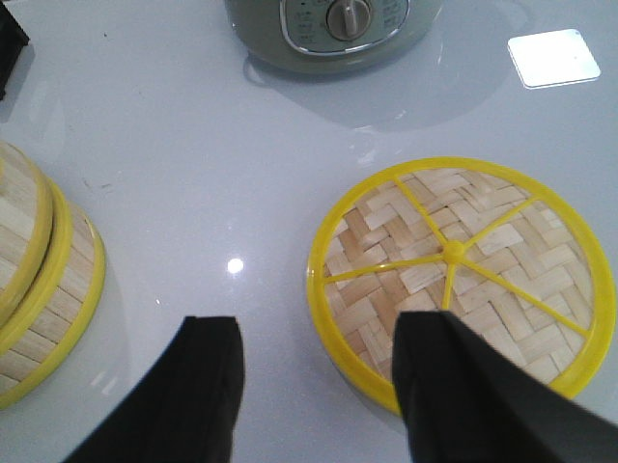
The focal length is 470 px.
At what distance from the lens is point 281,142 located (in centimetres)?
48.6

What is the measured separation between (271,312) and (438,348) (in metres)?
0.299

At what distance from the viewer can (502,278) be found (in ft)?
1.092

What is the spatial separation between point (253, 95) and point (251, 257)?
0.206 m

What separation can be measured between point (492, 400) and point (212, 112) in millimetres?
492

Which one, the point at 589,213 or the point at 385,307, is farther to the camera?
the point at 589,213

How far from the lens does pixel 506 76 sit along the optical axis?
490 mm

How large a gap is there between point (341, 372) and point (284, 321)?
61 mm

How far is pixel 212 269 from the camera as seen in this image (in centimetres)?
41.6

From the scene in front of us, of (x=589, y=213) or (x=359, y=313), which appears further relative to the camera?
(x=589, y=213)

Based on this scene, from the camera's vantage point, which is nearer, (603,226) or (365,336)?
(365,336)

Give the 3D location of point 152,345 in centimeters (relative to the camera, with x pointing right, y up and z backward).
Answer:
(-12.4, -10.1, -38.5)

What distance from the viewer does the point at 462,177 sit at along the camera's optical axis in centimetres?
39.7

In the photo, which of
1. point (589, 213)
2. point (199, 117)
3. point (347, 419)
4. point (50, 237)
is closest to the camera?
point (347, 419)

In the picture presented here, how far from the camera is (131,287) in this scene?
1.372ft

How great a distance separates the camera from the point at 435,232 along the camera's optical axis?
1.173 feet

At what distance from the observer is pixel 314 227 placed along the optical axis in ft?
1.391

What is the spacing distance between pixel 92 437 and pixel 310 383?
11.62 inches

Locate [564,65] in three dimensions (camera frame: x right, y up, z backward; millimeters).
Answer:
(262, 157, -486)

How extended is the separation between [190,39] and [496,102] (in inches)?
14.85

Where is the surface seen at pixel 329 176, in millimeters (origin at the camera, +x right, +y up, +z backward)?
(23, 42, -454)

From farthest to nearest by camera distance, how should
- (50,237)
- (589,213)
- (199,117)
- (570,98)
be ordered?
(199,117) → (570,98) → (589,213) → (50,237)

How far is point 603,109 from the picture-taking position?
17.64 inches
